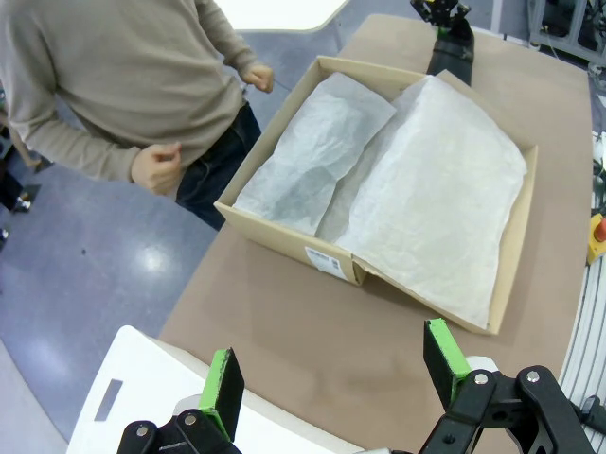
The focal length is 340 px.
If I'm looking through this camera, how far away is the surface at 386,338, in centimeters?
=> 45.6
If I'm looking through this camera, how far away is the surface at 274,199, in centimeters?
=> 48.3
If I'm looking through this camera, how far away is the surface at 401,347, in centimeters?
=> 44.6
